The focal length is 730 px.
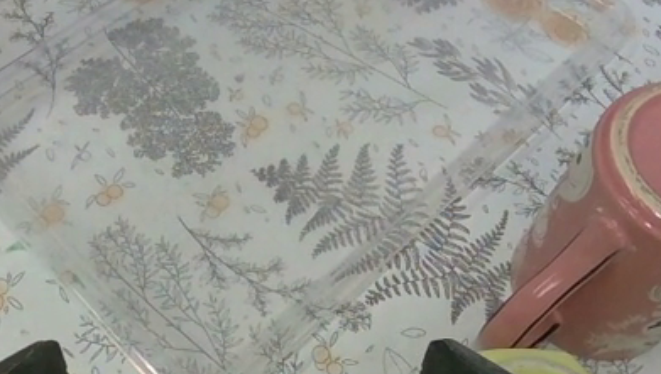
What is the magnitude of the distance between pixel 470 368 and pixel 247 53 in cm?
37.9

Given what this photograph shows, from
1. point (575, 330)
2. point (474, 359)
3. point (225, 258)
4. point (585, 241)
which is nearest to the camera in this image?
point (474, 359)

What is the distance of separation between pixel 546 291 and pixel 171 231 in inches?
7.80

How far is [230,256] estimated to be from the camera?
0.394m

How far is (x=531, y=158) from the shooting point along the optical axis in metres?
0.449

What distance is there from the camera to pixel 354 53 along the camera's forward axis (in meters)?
0.484

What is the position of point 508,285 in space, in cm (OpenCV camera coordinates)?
(9.3, 5.3, 40.0)

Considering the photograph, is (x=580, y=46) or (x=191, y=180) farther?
(x=580, y=46)

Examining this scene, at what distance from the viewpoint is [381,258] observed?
40.2 cm

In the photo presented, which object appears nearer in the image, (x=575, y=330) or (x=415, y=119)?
(x=575, y=330)

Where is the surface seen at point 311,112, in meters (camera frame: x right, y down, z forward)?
(-0.013, -0.044, 0.454)

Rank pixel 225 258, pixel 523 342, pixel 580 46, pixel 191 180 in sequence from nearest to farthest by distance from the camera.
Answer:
pixel 523 342
pixel 225 258
pixel 191 180
pixel 580 46

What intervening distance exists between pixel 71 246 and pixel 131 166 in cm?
6.0

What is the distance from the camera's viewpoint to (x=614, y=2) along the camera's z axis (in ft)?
1.729

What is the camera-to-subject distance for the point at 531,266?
1.217 ft

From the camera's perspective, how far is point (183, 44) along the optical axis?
47.6cm

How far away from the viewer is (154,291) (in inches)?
14.89

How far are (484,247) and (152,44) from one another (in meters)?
0.243

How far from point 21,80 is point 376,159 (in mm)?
227

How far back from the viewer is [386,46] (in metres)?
0.489

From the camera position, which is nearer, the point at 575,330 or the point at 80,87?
the point at 575,330

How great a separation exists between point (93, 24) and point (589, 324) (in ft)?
1.147

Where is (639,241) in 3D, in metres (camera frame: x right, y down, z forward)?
(0.119, 0.022, 0.299)
